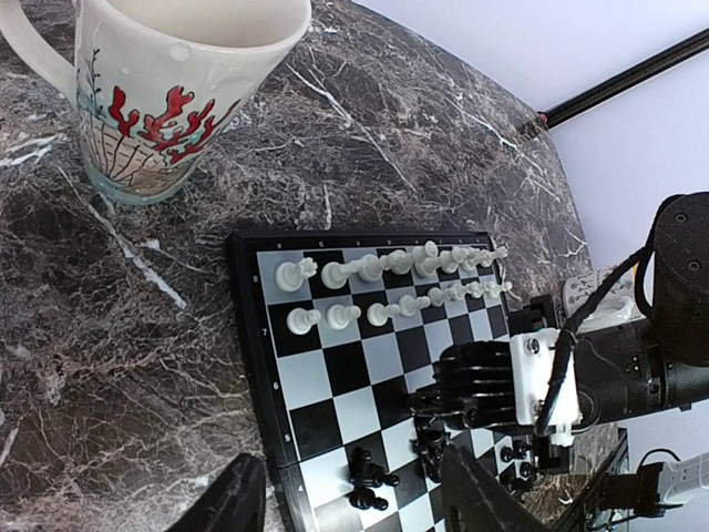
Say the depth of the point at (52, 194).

about 172 mm

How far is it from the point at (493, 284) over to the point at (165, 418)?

about 308 mm

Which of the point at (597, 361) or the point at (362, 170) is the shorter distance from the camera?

the point at (597, 361)

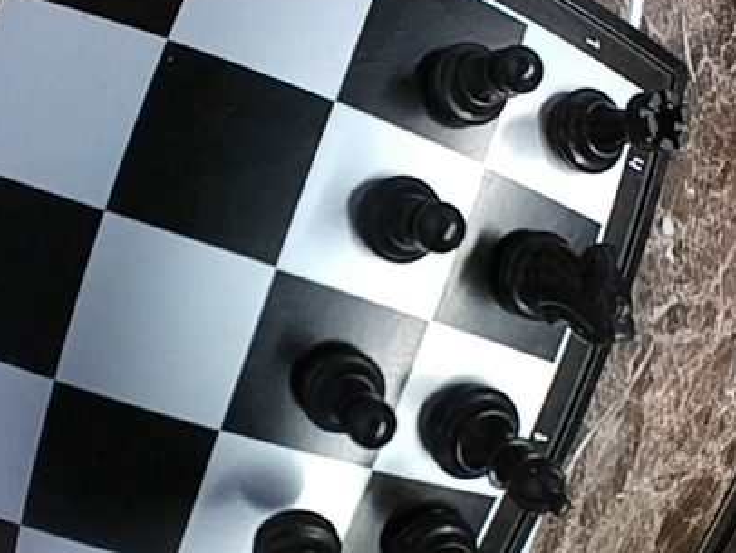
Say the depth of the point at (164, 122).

about 100 mm

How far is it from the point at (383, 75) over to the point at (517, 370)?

about 65 mm

